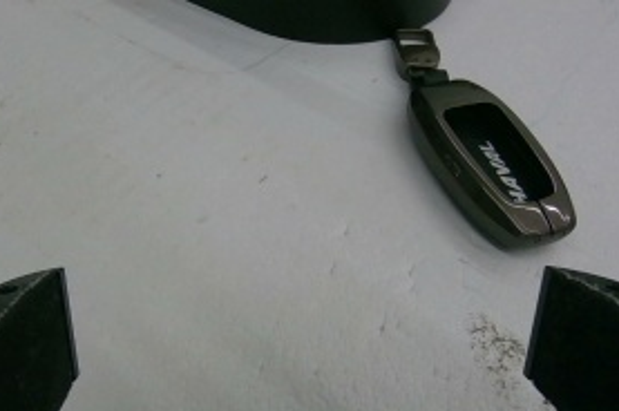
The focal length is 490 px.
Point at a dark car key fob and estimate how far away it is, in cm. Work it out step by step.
Location: (486, 159)
Opposite edges: (432, 171), (510, 112)
Size in the image = sqrt((510 - 432)^2 + (171 - 112)^2) = 98 px
True size: about 4.0 cm
Distance from the camera = focal length * true size / size in the image = 490 * 4.0 / 98 = 20.0 cm
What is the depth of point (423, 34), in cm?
25.1
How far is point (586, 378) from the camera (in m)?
0.082
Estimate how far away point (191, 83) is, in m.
0.244
